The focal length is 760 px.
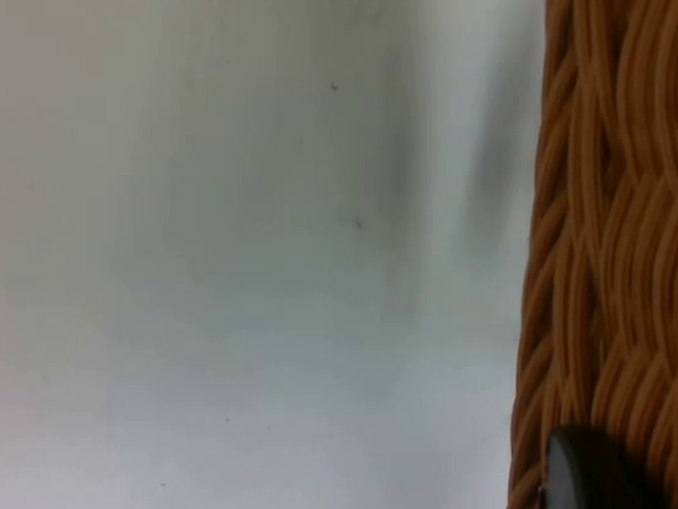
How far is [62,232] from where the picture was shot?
0.265 meters

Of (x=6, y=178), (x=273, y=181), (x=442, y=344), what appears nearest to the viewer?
(x=6, y=178)

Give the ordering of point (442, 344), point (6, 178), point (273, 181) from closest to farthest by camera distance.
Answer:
point (6, 178)
point (273, 181)
point (442, 344)

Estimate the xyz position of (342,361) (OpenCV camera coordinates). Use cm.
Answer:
(0.1, 4.8, 33.8)

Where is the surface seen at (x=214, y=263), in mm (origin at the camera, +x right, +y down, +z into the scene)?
(-49, 4, 298)

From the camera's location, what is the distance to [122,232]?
0.277 metres

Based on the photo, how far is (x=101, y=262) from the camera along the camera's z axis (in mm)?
274

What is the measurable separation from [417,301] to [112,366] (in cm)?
14.5

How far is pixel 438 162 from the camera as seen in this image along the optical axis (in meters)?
0.356

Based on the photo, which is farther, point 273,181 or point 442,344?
point 442,344

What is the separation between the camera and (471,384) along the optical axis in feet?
1.255

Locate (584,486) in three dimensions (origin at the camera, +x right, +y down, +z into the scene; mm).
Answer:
(38, 36, 118)

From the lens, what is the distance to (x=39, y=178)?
0.850 ft

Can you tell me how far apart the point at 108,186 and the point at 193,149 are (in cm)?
3.5

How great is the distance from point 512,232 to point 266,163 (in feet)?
0.472

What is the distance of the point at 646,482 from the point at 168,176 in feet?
0.688

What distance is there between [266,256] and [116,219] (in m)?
0.063

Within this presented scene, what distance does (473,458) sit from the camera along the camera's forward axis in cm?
38.9

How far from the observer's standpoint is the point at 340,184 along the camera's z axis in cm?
32.7

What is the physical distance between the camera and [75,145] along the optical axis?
265 mm

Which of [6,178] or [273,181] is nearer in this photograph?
[6,178]

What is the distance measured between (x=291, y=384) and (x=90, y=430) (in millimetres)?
85

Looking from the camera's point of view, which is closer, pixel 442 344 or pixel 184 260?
pixel 184 260
